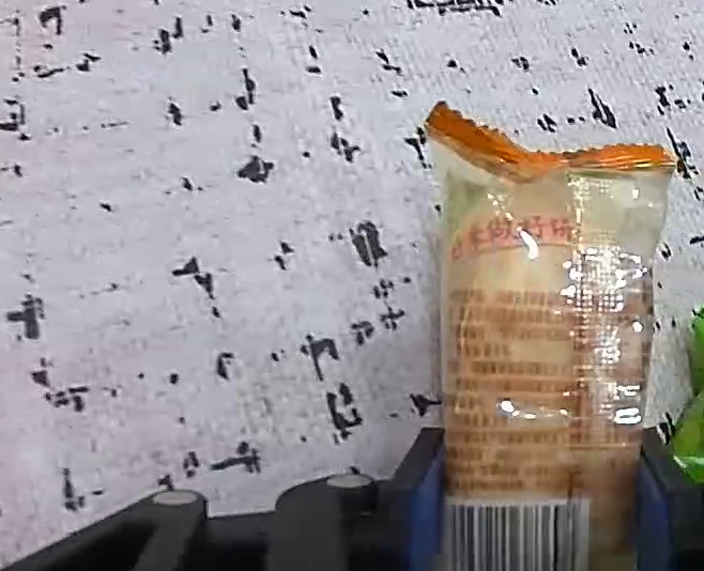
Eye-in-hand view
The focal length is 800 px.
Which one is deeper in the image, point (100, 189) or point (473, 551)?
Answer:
Point (100, 189), it's more distant.
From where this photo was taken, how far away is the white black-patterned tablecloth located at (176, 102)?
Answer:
That's 19 cm.
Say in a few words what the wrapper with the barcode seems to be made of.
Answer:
Shiny clear plastic film
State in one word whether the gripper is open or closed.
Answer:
Closed
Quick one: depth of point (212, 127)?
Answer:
It's about 19 cm away.
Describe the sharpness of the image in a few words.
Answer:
Slightly soft and grainy
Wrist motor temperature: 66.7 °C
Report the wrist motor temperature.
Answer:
66.7 °C
